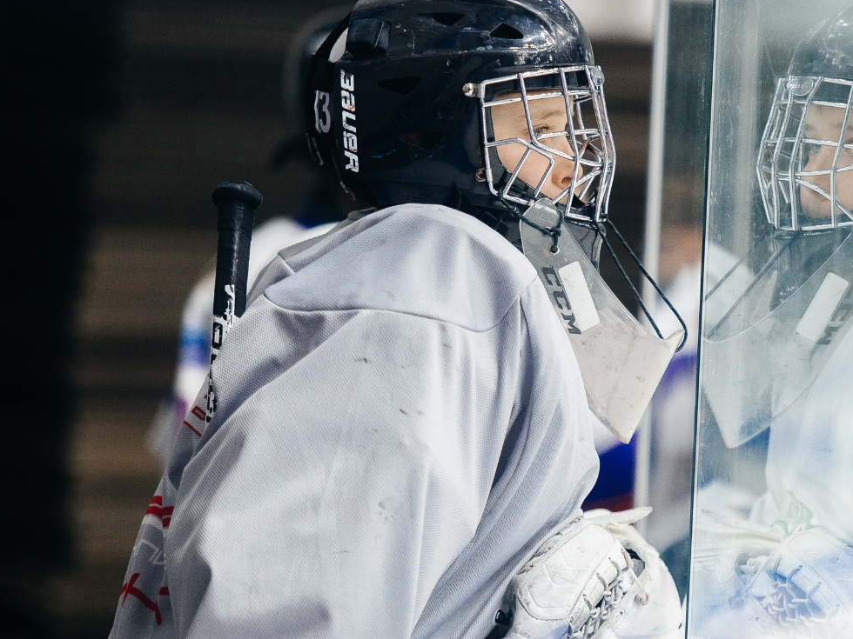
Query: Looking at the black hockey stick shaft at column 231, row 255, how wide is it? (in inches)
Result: 1.2
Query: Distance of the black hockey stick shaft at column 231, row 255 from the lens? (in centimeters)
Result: 122.1
